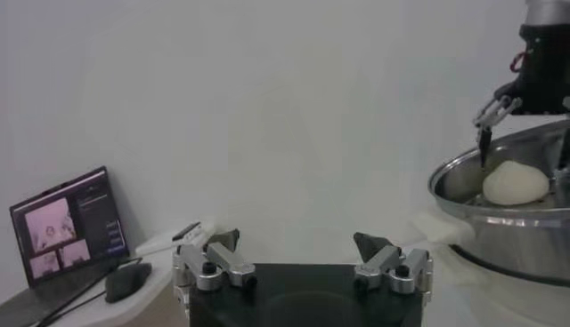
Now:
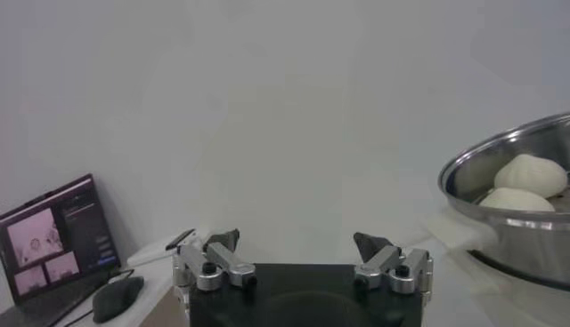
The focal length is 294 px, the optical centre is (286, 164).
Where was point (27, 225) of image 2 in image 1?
[43, 213]
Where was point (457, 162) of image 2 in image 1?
[447, 167]
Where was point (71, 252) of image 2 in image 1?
[83, 240]
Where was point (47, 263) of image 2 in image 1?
[61, 249]
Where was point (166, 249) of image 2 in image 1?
[173, 240]
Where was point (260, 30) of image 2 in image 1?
[269, 37]
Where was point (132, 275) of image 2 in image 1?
[140, 262]
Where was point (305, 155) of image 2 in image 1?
[308, 156]
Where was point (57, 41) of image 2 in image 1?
[79, 41]
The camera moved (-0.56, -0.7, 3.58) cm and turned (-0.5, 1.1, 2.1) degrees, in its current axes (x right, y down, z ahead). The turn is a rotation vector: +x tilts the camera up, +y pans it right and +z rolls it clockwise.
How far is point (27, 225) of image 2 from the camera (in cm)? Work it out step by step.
Match in image 1: (43, 213)
Lens distortion: small
With the camera's turn undone = (43, 213) rotated by (0.5, -1.1, -2.1) degrees = (36, 220)
Disparity in x = 36 - 27 = 9 px, too small to triangulate
Depth by eye ≈ 78.0 cm
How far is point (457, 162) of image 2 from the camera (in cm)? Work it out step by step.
Match in image 1: (447, 167)
Lens distortion: small
With the camera's turn undone = (447, 167) rotated by (0.5, -1.1, -2.1) degrees = (440, 159)
Disparity in x = 440 - 457 = -17 px
Pixels from centre = 440 - 286 = 154 px
Depth = (focal length × move right - pixels from centre × move ahead) / disparity = (294 × (-0.56) - 154 × 3.58) / (-17) = (-164.64 - 551.32) / (-17) = -715.96 / (-17) = 42.1 cm
